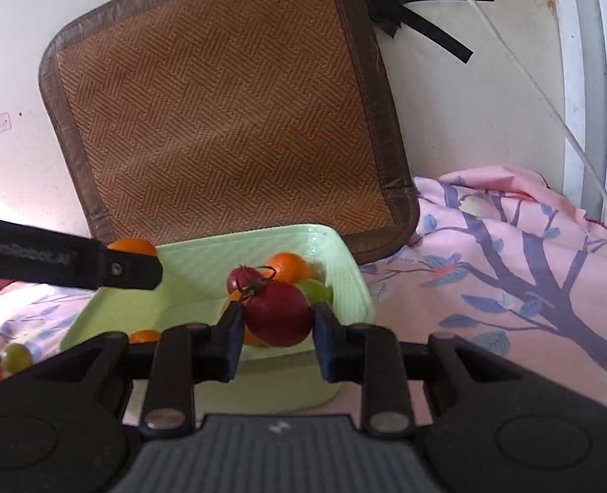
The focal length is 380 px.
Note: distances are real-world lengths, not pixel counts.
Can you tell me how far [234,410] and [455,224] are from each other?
0.281 metres

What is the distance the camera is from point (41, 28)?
33.0 cm

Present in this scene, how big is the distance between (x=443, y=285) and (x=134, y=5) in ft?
1.364

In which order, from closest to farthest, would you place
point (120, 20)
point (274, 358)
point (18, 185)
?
point (274, 358), point (120, 20), point (18, 185)

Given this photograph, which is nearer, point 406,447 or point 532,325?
point 406,447

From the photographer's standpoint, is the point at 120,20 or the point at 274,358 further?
the point at 120,20

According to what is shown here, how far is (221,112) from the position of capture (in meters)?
0.376

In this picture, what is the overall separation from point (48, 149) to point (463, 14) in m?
0.539

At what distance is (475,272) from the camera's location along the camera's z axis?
29.2 cm

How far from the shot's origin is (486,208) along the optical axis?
1.231ft

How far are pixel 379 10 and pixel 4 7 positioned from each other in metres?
0.485

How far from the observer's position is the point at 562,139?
1.360 ft

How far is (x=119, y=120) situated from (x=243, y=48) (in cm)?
16.4

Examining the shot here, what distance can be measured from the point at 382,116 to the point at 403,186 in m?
0.081

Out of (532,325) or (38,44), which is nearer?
(532,325)

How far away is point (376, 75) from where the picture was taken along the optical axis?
0.361 metres

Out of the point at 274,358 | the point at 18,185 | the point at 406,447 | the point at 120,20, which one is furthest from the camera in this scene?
the point at 18,185

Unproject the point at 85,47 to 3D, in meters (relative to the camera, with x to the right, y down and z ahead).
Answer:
(-0.246, -0.224, 0.337)

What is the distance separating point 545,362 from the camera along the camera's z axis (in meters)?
0.185

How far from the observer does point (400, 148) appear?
15.47 inches

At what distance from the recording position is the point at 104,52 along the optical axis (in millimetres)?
341

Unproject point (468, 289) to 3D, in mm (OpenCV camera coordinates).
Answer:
(127, 34, 273)

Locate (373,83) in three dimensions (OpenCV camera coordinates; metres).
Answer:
(0.074, -0.167, 0.364)
